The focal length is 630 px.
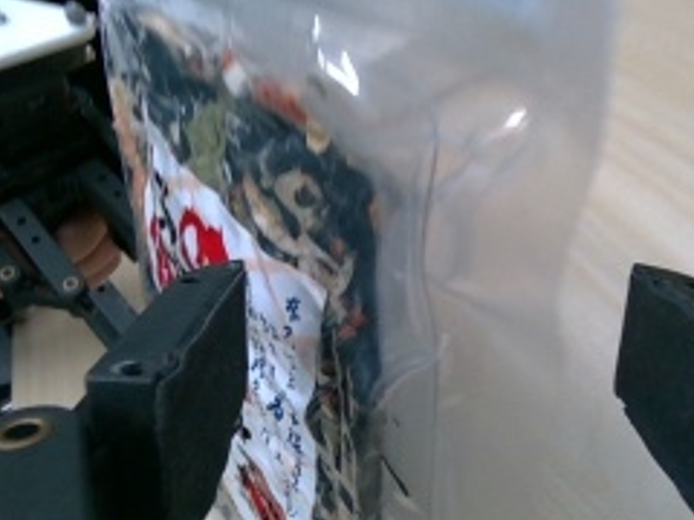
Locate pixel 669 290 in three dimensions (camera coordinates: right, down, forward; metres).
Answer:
(0.047, 0.004, 0.089)

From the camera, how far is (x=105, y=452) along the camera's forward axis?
0.227 feet

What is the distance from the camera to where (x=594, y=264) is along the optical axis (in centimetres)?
27.7

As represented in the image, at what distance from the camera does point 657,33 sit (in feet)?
1.21

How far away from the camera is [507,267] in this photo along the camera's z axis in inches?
11.62

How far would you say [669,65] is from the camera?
0.35 metres

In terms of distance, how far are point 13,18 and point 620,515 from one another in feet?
0.89

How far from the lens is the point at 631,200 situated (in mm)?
293

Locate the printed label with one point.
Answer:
[258,345]

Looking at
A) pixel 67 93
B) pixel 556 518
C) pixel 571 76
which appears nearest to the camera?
pixel 556 518

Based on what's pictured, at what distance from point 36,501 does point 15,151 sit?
0.770 feet

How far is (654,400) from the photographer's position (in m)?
0.09

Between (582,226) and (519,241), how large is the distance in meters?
0.03

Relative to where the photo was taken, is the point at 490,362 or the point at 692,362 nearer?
the point at 692,362

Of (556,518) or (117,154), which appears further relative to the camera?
(117,154)

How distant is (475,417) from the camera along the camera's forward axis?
0.25m

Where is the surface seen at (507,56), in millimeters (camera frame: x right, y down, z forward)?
(104, -132, 401)

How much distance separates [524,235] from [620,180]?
5.5 cm
